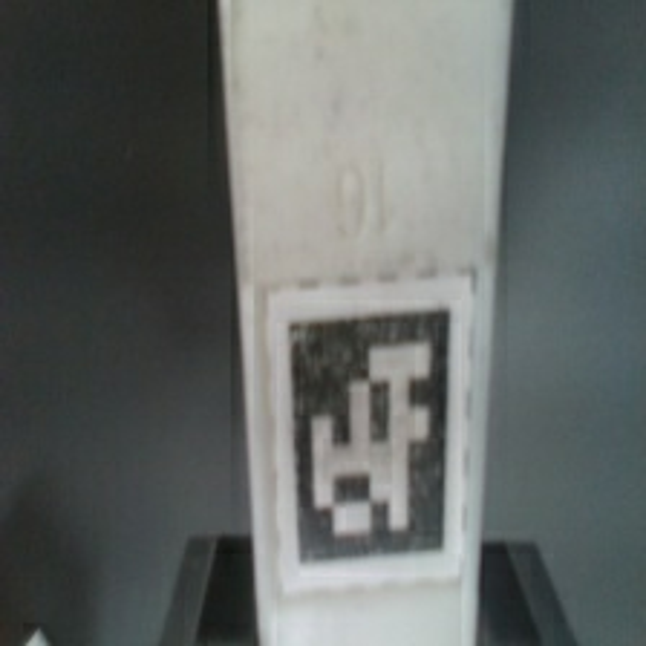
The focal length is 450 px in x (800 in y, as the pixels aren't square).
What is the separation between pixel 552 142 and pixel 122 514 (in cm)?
11.8

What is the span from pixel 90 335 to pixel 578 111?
11.8 cm

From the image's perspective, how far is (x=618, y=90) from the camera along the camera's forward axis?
0.11 metres

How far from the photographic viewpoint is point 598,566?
13.6 cm

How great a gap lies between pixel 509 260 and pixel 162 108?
0.08m

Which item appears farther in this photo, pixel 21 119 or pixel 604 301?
pixel 604 301

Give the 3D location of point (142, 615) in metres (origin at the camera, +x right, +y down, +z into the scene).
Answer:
(-0.051, 0.046, 0.126)

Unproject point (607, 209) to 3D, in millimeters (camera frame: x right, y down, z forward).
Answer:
(69, -15, 112)

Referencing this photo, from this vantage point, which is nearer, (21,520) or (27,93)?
(27,93)

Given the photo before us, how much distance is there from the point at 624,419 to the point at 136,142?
132 millimetres

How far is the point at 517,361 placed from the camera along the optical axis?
0.391 ft

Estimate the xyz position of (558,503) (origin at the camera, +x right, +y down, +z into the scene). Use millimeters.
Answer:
(66, 30, 130)

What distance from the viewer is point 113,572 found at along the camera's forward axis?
0.12 meters

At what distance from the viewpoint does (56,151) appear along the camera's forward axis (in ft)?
0.32

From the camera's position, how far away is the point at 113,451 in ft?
0.38

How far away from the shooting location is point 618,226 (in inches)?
4.47

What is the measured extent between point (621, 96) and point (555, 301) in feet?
0.10

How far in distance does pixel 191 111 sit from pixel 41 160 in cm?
3.3

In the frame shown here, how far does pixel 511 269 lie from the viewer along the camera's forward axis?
114mm

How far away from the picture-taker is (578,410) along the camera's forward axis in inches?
4.89
